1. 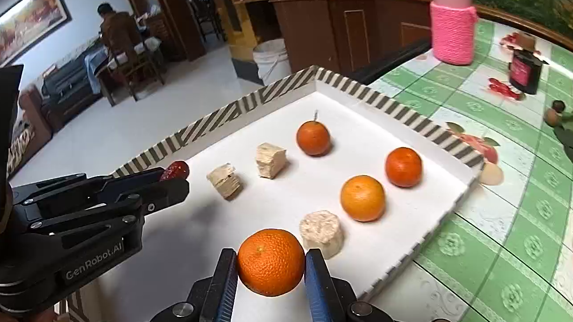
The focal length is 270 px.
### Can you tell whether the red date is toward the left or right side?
left

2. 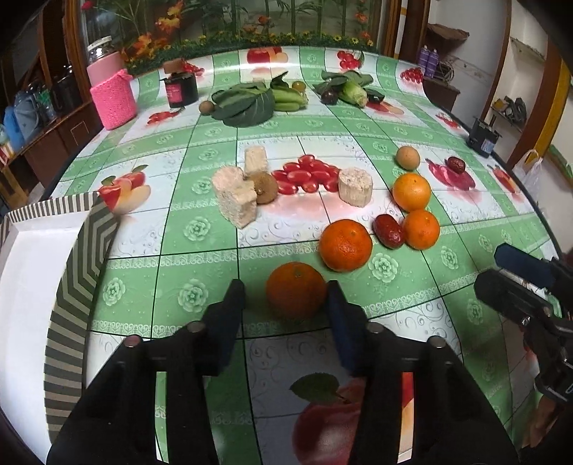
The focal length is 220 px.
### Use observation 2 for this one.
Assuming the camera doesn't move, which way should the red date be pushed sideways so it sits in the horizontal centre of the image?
left

